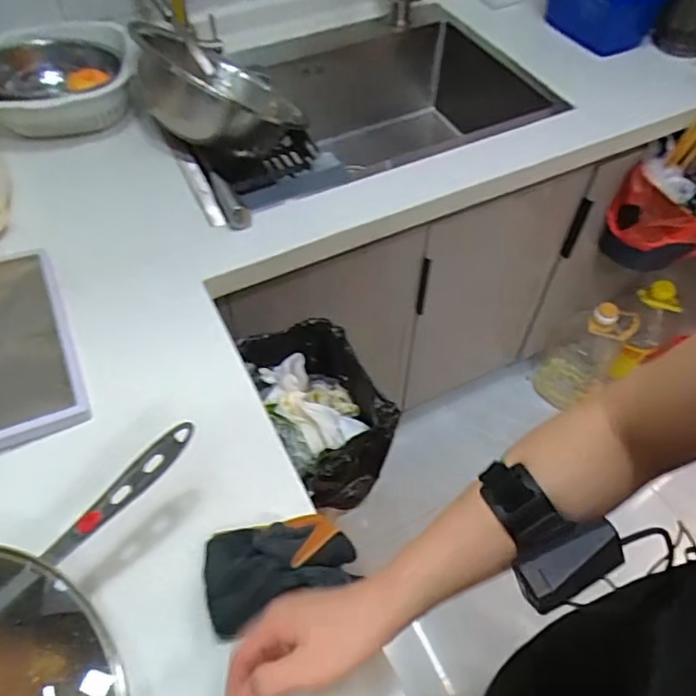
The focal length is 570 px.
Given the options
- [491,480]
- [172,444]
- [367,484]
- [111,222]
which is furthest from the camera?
[111,222]

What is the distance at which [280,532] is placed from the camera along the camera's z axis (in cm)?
51.1

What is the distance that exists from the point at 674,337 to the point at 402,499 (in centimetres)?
79.6

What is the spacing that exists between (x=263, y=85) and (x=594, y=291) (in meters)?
0.91

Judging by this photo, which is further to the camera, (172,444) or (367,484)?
(367,484)

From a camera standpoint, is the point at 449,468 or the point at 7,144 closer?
the point at 7,144

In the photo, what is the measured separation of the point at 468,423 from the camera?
1478 millimetres

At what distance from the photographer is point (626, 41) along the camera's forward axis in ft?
3.26

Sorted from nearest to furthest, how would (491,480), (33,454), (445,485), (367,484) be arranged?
(491,480)
(33,454)
(367,484)
(445,485)

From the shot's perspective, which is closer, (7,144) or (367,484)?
(367,484)

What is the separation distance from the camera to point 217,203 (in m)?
0.84

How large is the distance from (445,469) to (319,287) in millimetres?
654

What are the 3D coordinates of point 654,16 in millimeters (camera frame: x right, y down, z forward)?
(530, -574, 979)

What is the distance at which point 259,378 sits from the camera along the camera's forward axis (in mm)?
838

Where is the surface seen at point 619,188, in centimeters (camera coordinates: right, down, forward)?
(51.7, -30.4, 107.7)

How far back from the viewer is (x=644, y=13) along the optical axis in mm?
944

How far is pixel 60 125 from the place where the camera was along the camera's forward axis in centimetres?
82.8

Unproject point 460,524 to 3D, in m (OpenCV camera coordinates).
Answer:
(0.079, 0.124, 0.397)

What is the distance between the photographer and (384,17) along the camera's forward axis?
1.10m

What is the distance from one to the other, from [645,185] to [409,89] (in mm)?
532

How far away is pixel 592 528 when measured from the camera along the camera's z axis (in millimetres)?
365

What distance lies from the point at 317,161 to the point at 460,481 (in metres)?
0.87

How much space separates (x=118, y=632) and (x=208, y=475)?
16.0 centimetres
